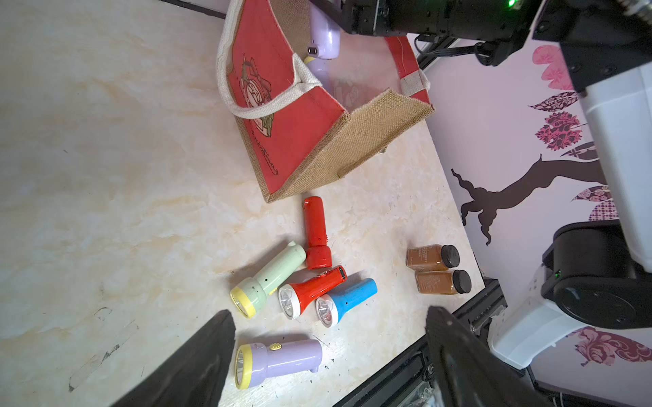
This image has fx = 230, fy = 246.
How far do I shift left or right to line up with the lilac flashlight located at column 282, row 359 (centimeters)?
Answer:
Left 6.4 cm.
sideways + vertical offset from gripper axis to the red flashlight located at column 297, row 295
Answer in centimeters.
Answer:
Left 4.6 cm, down 18.8 cm.
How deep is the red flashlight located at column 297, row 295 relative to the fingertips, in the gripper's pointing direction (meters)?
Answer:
~0.176 m.
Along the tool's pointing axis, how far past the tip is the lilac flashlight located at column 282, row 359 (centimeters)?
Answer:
~12.0 cm.
